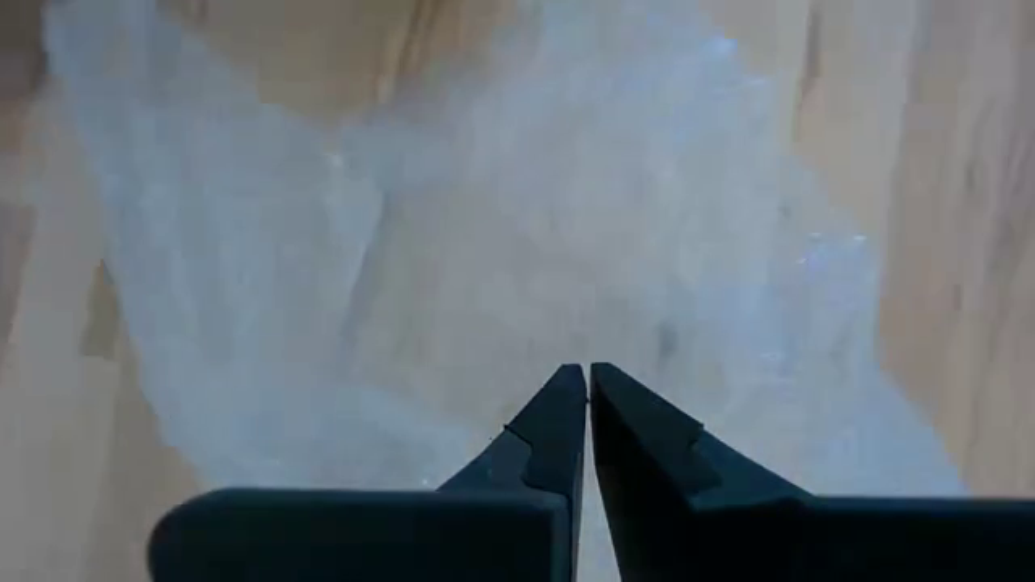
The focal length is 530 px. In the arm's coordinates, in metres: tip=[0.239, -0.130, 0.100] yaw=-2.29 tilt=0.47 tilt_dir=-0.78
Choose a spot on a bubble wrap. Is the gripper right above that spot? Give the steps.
Bubble wrap: pixel (534, 350)
Going straight down, the gripper lands at: (540, 379)
Gap right in the picture ≈ -0.003 m
Gap up in the picture ≈ 0.011 m
Picture right, in the arm's axes = (cos(yaw), sin(yaw)) = (cos(-2.29), sin(-2.29)) = (-0.659, -0.752)
Picture up, in the arm's axes = (-sin(yaw), cos(yaw)) = (0.752, -0.659)
Move = gap right * picture right + gap up * picture up = -0.003 * (-0.659, -0.752) + 0.011 * (0.752, -0.659) = (0.010, -0.005) m
Goal = tip + move = (0.239, -0.130) + (0.010, -0.005) = (0.249, -0.135) m
Distance to move = sqrt(0.010^2 + (-0.005)^2) = 0.011 m
Lined up (within 0.02 m)? 0.011 < 0.02, so yes
